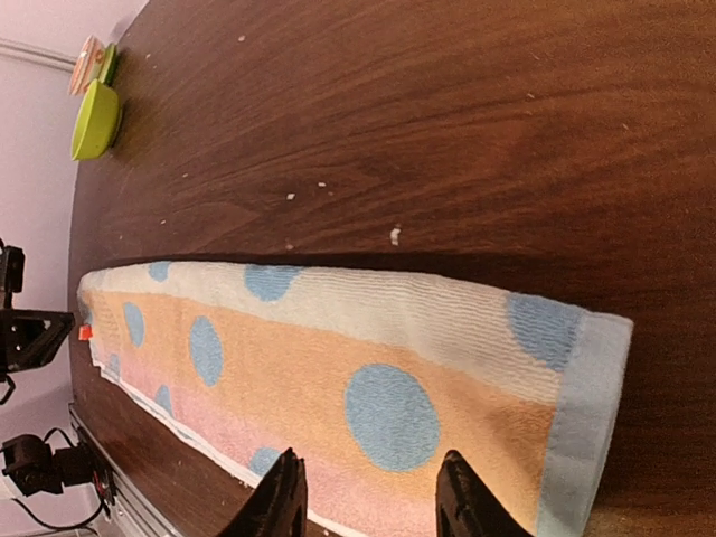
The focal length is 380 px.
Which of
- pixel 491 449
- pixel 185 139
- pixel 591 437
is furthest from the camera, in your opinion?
pixel 185 139

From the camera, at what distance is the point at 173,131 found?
0.287 meters

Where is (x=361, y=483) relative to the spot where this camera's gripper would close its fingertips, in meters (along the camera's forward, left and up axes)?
(0.049, 0.002, -0.037)

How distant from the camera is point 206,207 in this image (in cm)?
24.0

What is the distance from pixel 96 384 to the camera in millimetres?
418

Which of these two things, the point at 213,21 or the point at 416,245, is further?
the point at 213,21

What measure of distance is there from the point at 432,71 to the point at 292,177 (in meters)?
0.087

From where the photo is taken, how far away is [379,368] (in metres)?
0.138

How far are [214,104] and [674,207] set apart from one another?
0.279 metres

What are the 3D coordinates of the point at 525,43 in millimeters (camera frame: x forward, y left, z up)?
(119, -62, 85)

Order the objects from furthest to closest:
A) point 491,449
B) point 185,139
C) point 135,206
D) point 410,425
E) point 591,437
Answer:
point 135,206, point 185,139, point 410,425, point 491,449, point 591,437

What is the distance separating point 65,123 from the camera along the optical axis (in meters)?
0.600

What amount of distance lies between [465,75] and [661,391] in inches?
5.27

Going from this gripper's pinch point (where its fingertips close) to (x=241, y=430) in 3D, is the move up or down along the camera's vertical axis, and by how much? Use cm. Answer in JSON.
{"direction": "down", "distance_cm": 3.8}

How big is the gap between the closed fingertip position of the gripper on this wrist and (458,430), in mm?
39

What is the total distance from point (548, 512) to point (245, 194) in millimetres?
212

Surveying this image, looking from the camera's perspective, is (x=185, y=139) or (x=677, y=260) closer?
(x=677, y=260)

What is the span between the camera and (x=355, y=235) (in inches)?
6.40

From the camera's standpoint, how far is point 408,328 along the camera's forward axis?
0.415 ft

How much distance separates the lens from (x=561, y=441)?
0.091 meters

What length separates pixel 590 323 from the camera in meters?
0.090

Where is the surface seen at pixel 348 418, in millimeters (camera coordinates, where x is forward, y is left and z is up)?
(147, 6, -63)

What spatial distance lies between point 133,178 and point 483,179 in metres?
0.363

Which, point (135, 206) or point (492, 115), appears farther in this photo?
point (135, 206)

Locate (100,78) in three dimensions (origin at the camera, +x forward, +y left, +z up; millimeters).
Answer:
(485, 451, 321)

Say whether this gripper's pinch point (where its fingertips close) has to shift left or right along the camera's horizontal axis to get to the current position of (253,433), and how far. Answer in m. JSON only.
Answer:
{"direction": "left", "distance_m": 0.062}

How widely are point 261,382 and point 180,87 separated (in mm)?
273
